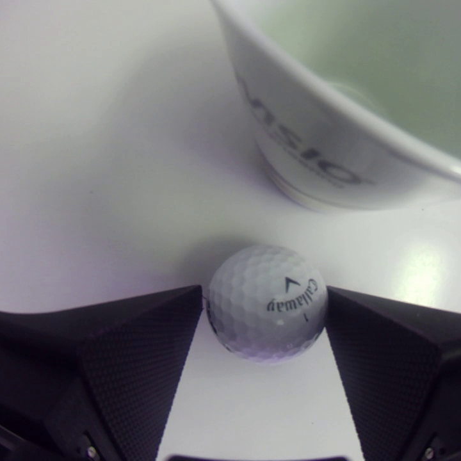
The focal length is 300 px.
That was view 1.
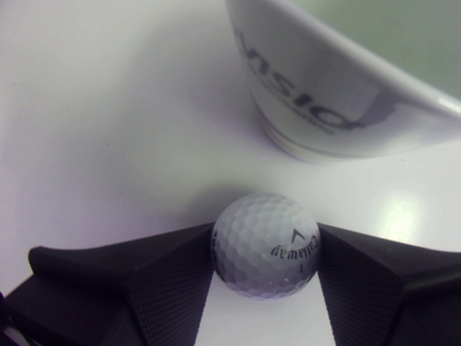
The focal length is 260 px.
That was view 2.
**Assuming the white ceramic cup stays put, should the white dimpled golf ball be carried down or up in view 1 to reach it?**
up

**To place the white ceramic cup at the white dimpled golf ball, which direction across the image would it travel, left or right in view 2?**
left

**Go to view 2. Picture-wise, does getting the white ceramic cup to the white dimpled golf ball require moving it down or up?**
down

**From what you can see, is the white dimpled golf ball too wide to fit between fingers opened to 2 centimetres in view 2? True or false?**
true

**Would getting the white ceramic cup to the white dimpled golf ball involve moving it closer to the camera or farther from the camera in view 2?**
farther

